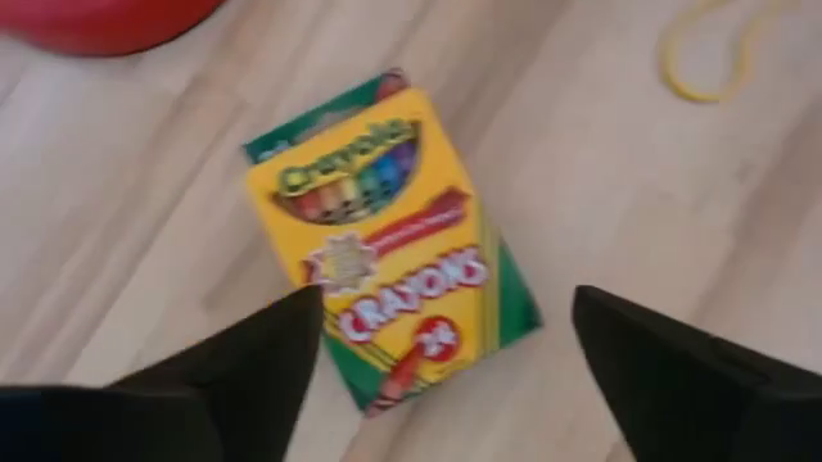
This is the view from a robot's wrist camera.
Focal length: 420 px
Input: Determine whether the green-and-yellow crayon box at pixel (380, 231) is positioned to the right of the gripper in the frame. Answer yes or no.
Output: No
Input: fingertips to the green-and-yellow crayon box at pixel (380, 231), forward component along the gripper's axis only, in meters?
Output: Along the tool axis, the green-and-yellow crayon box at pixel (380, 231) sits beyond the tool tip by 0.033 m.
